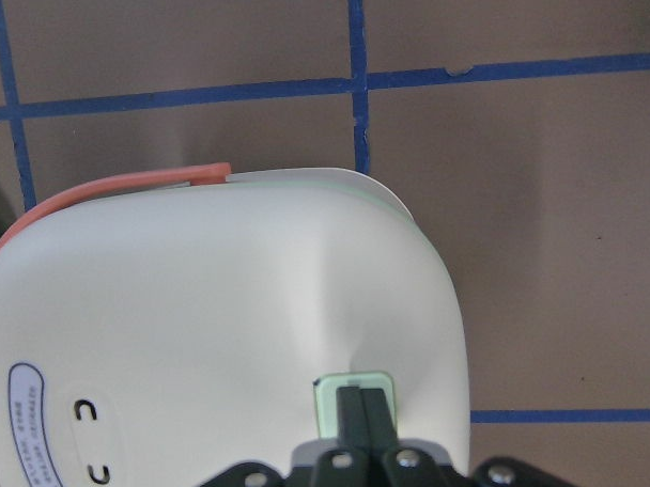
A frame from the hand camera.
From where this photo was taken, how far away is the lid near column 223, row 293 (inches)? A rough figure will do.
about 6 inches

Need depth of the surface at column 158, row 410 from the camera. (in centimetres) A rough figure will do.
about 17 centimetres

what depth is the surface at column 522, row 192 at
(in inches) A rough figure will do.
about 13 inches

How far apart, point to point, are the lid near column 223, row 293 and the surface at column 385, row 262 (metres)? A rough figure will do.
about 0.05 metres

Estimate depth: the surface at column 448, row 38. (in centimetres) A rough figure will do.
about 30 centimetres

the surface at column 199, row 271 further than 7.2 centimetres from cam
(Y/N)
Y

